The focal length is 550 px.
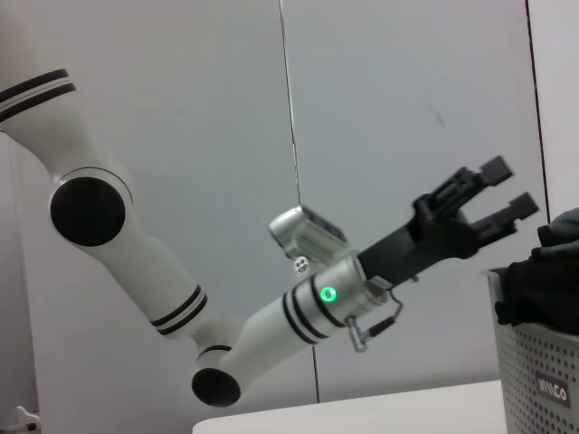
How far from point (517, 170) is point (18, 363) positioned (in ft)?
8.323

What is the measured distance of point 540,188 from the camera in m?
0.873

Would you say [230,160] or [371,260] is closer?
[371,260]

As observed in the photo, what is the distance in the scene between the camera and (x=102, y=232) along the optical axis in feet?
1.560

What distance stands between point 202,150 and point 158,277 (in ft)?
1.046

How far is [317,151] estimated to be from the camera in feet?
2.689

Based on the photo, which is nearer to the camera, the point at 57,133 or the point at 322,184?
the point at 57,133

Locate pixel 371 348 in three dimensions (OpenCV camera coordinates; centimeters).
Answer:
(11.4, 19.6, 82.9)

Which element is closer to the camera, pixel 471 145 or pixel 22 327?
pixel 471 145

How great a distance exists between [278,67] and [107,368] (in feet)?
1.652

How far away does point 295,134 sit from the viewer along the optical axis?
0.816 metres

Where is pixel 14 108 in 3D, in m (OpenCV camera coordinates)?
(-0.224, -0.088, 0.442)

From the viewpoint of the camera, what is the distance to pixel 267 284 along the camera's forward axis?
2.639ft

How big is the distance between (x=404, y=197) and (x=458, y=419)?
322mm

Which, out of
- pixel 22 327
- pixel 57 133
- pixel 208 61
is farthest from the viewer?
pixel 22 327

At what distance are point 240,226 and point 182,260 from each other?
9.6 cm

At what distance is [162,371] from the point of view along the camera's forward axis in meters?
0.804

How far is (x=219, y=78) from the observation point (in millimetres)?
800

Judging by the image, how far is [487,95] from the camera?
86.3 centimetres

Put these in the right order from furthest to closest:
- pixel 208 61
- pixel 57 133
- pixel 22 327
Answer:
pixel 22 327, pixel 208 61, pixel 57 133

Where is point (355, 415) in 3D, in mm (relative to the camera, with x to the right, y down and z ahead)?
(80, 263, 735)

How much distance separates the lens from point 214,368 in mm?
527

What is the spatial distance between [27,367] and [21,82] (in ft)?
8.620
